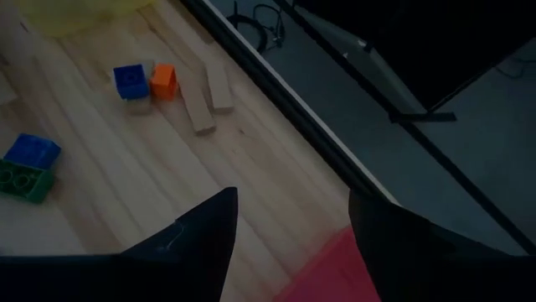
jaw tip to the blue block at (34, 151) distance ... 30.7 cm.
